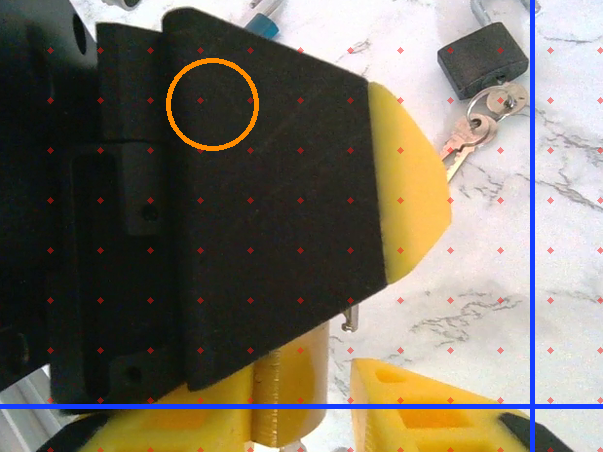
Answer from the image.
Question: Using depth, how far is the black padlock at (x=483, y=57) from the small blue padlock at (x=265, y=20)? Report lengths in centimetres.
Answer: 14.7cm.

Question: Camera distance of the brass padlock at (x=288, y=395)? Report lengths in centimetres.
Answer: 8.0cm.

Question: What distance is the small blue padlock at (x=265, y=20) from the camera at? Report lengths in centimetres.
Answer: 25.6cm.

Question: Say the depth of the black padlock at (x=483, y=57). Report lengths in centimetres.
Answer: 17.7cm.

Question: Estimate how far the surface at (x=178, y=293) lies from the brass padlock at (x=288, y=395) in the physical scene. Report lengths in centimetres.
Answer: 3.6cm.

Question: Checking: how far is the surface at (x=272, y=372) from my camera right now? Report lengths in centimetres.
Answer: 7.9cm.

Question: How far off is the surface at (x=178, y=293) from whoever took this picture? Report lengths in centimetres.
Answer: 6.0cm.

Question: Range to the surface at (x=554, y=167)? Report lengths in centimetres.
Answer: 16.0cm.

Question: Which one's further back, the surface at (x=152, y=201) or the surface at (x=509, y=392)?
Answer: The surface at (x=509, y=392).

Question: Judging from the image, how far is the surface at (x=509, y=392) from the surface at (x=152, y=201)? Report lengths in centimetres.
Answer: 14.6cm.

